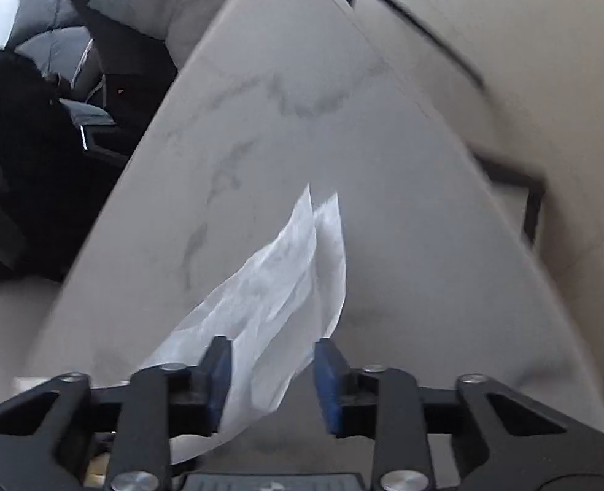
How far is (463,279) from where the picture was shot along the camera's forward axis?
0.658 ft

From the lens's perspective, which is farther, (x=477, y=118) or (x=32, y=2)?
(x=32, y=2)

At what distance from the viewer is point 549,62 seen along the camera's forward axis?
0.833 metres

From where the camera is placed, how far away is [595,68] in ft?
2.488

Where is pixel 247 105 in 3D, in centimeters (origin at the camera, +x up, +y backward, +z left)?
(10.4, -33.0, 4.0)

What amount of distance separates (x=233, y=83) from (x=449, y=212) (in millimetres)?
215

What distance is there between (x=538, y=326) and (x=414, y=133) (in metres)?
0.112

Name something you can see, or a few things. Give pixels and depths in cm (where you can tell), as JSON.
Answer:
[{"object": "bag", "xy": [274, 283]}, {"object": "dark sofa", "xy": [53, 62], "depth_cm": 140.7}]

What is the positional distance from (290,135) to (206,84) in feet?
0.430

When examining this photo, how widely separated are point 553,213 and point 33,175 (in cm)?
122.1

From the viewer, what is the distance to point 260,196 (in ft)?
1.019

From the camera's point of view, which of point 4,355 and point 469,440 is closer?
point 469,440

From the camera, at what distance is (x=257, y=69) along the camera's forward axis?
32.5cm

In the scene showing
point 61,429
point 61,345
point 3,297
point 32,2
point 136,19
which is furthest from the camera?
point 32,2

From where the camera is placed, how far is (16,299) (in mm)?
1150

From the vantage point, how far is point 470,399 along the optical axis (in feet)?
0.270

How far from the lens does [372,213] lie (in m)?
0.241

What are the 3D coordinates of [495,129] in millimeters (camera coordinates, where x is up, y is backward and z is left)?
(253, -924, -427)
